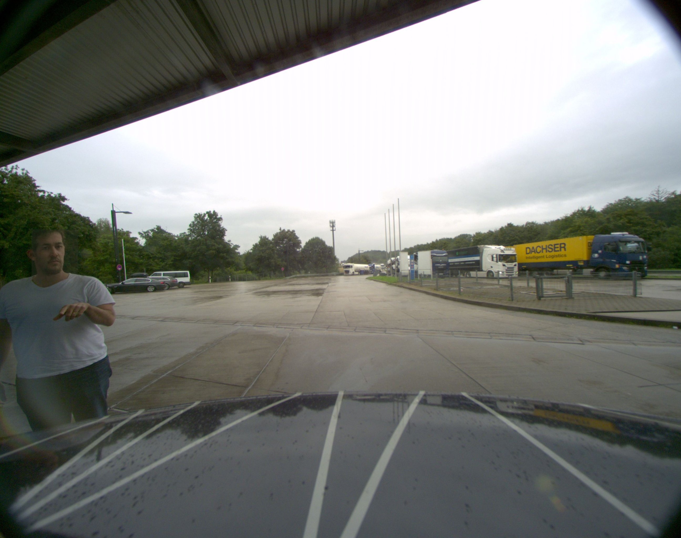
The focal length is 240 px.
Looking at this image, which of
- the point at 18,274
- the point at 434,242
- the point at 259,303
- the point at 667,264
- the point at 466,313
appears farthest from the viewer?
the point at 434,242

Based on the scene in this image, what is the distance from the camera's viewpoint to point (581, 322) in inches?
252

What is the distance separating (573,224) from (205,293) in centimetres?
5267

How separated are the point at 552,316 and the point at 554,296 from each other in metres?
4.01

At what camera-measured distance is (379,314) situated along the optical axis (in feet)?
28.5

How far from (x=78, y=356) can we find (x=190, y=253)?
48011 mm

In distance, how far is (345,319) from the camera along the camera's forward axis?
793cm

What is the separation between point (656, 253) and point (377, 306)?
1684 inches

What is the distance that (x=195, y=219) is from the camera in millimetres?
42957

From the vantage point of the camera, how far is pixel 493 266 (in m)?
27.5

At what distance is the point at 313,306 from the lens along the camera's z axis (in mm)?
10994

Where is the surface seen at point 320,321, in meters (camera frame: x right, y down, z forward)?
(-0.67, 1.60, 7.61)

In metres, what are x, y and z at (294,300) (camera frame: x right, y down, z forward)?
(-2.61, 1.60, 13.33)

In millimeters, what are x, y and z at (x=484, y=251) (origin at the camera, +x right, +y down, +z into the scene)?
(17168, -2414, 28835)

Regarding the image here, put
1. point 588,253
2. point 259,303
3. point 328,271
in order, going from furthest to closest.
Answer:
1. point 328,271
2. point 588,253
3. point 259,303

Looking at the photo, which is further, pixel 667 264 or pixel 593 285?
pixel 667 264

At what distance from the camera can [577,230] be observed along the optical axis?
3734 centimetres

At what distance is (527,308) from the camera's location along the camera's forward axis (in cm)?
805

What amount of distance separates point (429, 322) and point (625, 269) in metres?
23.7

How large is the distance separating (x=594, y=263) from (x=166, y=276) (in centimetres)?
4275

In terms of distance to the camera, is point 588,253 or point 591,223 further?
point 591,223

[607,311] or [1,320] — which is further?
[607,311]

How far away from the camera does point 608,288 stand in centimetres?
873
